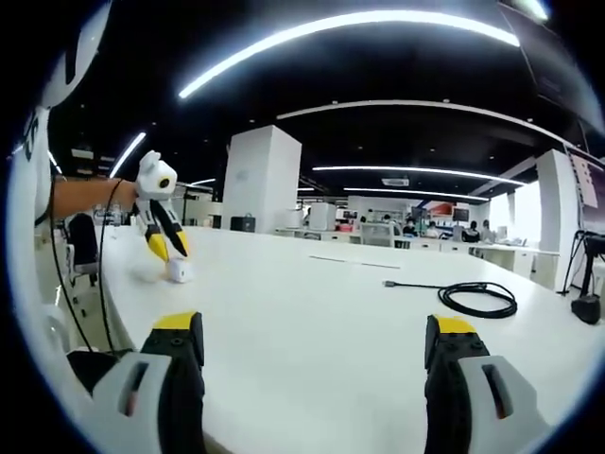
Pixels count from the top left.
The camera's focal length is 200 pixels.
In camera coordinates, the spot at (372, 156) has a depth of 14.6 ft.
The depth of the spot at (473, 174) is 12.7 ft.
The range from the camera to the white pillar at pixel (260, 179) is 10.6 ft.
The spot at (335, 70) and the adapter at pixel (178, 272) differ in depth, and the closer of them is the adapter at pixel (178, 272).
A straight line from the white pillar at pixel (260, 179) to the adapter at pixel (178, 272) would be 10.5 ft long.
